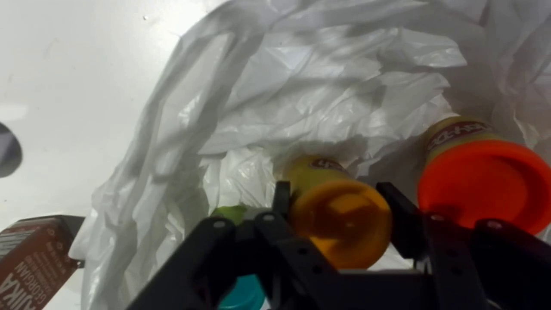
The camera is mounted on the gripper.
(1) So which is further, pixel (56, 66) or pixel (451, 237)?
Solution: Pixel (56, 66)
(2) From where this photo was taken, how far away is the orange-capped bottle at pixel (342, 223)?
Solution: Roughly 14.2 cm
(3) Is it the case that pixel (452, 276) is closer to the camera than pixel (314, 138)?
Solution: Yes
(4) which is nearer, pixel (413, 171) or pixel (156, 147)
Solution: Pixel (156, 147)
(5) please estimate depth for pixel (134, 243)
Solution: Roughly 15.7 cm
